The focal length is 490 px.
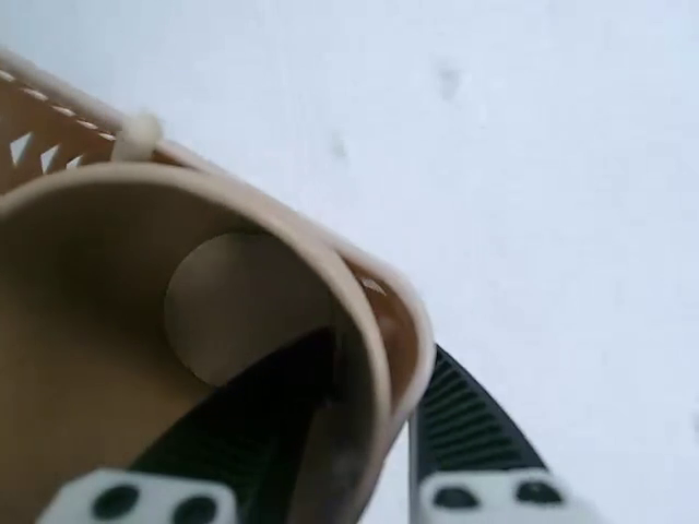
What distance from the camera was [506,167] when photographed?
0.692ft

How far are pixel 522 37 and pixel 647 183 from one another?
0.267 feet

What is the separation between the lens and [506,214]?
0.699 ft

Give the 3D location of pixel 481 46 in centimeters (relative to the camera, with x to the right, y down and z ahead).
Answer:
(5.0, -9.0, 20.5)

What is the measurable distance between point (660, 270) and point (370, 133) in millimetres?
139

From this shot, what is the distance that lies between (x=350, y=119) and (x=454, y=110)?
4.4 cm

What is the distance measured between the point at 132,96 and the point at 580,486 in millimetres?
262

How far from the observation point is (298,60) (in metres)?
0.206

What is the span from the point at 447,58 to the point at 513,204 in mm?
68

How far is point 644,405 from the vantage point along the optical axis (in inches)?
8.77

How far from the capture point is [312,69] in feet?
0.677

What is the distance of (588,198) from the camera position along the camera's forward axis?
212 millimetres

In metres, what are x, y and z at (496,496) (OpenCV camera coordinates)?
(0.021, 0.036, 0.075)

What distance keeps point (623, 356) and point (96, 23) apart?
26.7 cm

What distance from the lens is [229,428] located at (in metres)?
0.091

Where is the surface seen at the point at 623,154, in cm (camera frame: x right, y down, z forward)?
(11.1, -4.6, 21.0)

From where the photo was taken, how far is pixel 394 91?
0.680ft

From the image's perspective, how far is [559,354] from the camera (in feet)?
0.722
